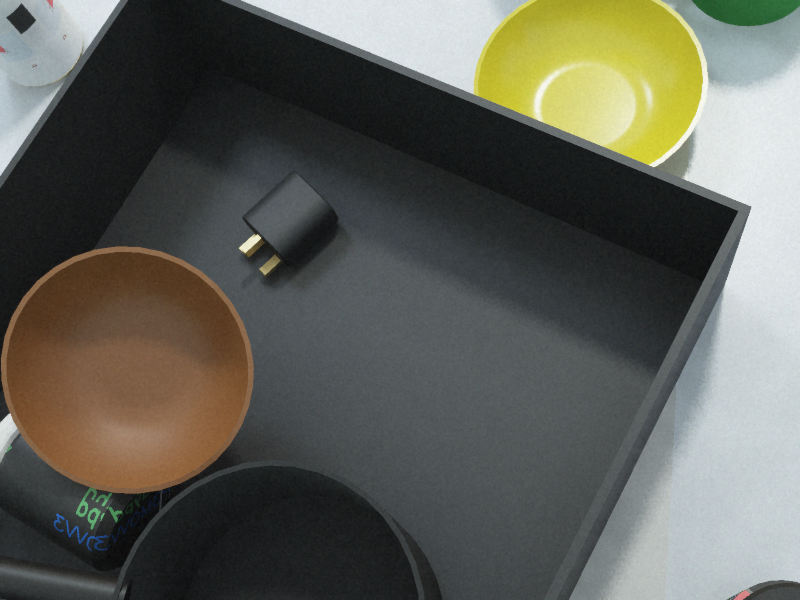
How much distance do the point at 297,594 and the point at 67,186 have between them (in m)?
0.299

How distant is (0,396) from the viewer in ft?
2.351

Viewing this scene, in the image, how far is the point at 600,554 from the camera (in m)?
0.617

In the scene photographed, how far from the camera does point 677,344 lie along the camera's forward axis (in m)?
0.531

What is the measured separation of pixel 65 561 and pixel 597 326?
36.8cm

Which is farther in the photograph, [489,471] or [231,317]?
[489,471]

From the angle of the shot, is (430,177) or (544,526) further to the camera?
(430,177)

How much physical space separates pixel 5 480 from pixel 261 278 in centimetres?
20.5

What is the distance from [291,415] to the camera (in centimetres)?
67.7

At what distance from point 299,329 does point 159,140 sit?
0.595 ft

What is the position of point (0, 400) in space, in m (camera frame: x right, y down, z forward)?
(-0.271, 0.068, 0.716)

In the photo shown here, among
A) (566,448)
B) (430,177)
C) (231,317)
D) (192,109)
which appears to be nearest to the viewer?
(231,317)

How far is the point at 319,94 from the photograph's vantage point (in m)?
0.708

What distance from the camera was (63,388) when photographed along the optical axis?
622mm

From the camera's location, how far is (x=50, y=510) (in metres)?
0.612

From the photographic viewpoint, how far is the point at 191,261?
0.725 m

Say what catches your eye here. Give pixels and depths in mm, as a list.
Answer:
- plug (288, 221): 686 mm

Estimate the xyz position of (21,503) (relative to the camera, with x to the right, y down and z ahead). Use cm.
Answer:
(-22.3, 12.0, 62.1)
